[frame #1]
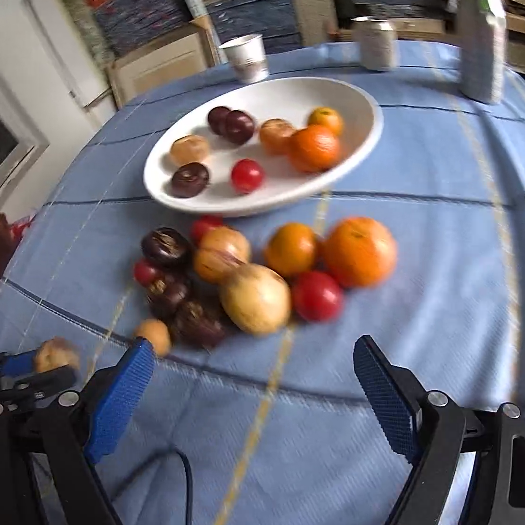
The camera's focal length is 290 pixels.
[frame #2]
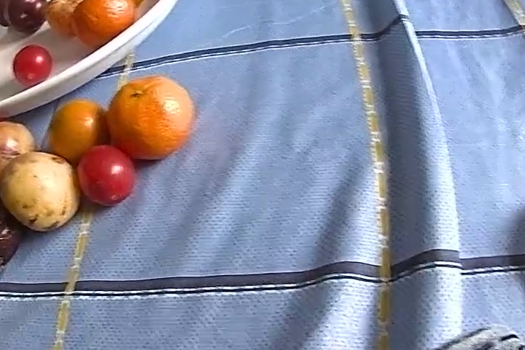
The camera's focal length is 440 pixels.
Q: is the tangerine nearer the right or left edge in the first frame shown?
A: right
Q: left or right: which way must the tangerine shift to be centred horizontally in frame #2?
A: right
